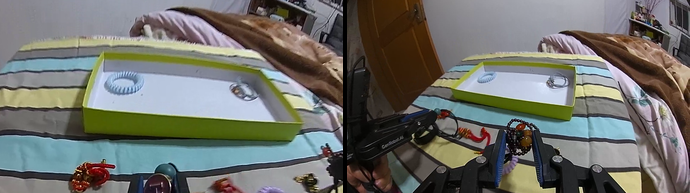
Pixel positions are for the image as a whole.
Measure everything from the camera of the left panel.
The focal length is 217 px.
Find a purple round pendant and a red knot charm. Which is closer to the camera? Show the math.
Purple round pendant: pixel (157, 190), depth: about 10.8 cm
Red knot charm: pixel (90, 176), depth: about 17.7 cm
Depths: 10.8 < 17.7
Closer: purple round pendant
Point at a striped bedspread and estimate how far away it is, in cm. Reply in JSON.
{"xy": [19, 150], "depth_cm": 19.2}
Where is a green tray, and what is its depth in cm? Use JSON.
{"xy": [189, 125], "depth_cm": 22.4}
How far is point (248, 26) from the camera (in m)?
0.727
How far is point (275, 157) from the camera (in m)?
0.235
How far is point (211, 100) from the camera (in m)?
0.307
